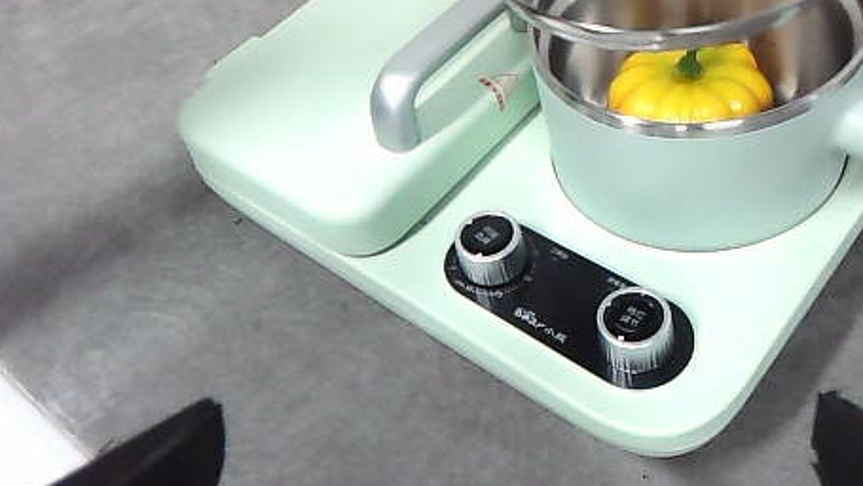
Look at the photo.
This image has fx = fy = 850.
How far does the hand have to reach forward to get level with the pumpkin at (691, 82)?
306mm
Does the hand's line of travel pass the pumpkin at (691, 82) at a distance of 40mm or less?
No
